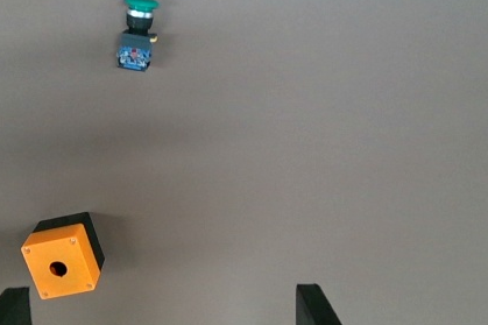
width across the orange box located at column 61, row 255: 0.09 meters.
